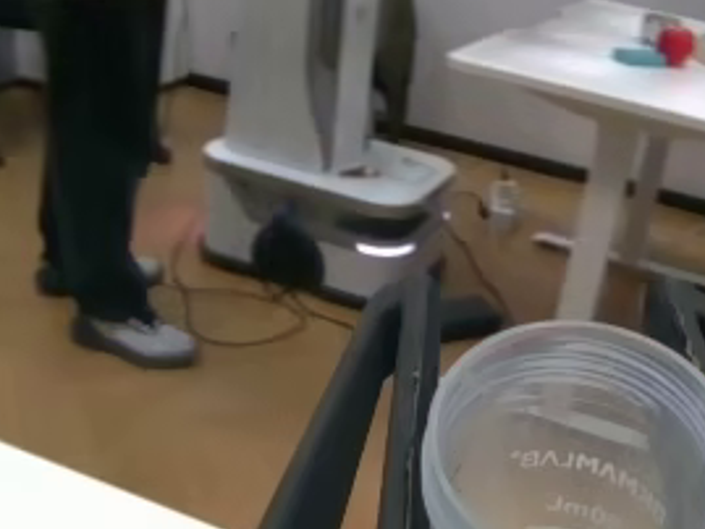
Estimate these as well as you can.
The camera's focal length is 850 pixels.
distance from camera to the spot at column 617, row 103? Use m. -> 1.31 m
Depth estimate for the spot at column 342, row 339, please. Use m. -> 1.97 m
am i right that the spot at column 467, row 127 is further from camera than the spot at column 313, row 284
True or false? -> true
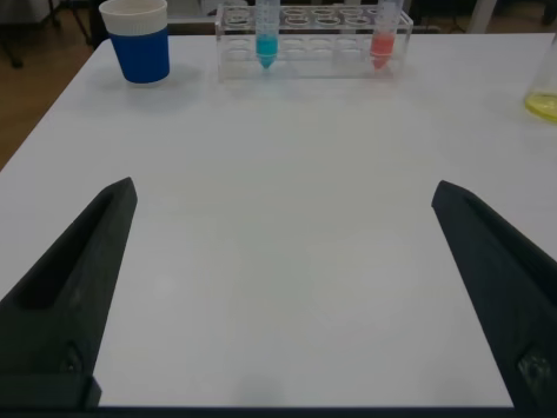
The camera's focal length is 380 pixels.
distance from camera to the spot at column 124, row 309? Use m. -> 0.25 m
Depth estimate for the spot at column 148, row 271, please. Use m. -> 0.27 m
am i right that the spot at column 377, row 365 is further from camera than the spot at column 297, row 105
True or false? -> false
